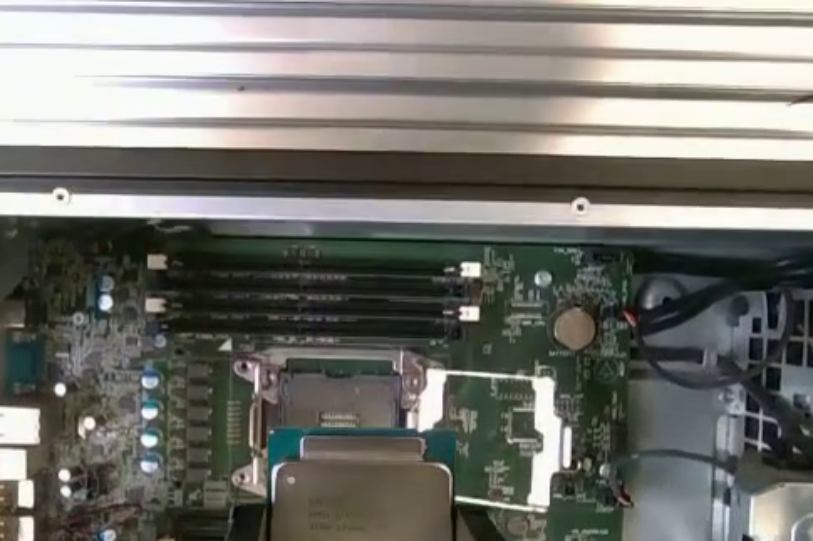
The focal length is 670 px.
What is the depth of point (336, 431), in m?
0.167
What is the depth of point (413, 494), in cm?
15.7
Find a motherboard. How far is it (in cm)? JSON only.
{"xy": [168, 347], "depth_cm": 32.8}
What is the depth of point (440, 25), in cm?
17.5
